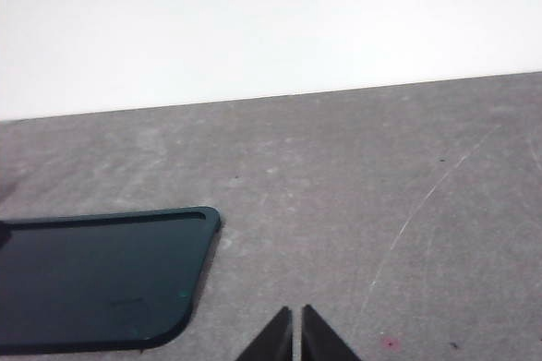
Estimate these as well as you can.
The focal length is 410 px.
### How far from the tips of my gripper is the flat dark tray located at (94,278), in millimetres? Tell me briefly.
roughly 265 millimeters

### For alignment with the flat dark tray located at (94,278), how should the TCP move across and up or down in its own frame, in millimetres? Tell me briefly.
It's 160 millimeters left and 92 millimeters down.

